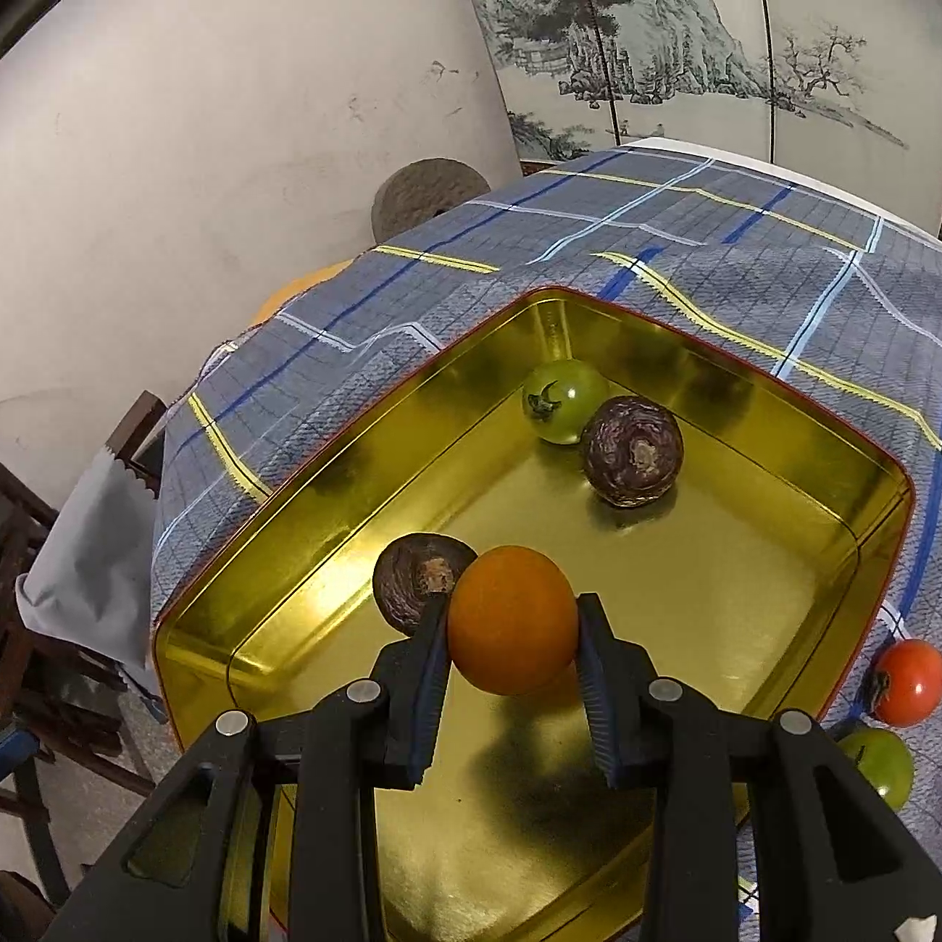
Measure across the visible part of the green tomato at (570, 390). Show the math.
Physical span ~ 3.5 cm
Edges: (534, 429), (592, 367)
Apparent span = sqrt((592 - 534)**2 + (429 - 367)**2) = 85 px
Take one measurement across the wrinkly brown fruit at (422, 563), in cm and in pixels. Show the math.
Physical span ~ 3.6 cm
Edges: (380, 612), (447, 536)
Apparent span = sqrt((447 - 380)**2 + (612 - 536)**2) = 101 px
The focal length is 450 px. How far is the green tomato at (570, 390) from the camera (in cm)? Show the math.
Distance = focal length * physical span / apparent span = 450 * 3.5 / 85 = 18.5 cm
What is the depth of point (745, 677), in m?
0.128
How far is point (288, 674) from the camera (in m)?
0.164
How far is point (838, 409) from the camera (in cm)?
17.3
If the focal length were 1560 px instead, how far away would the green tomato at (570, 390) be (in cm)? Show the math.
Distance = focal length * physical span / apparent span = 1560 * 3.5 / 85 = 64.2 cm
